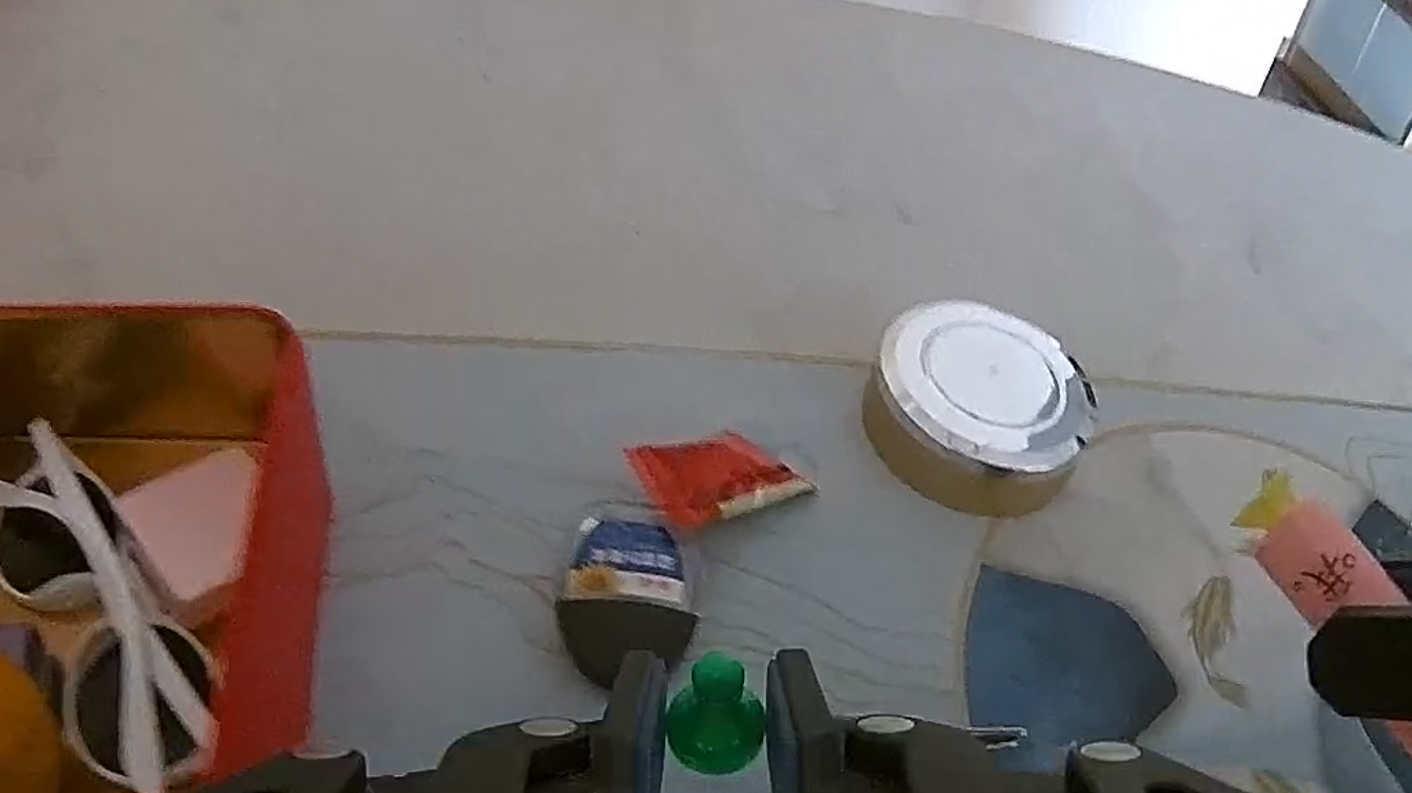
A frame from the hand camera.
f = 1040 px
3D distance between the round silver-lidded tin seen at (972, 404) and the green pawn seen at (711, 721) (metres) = 0.20
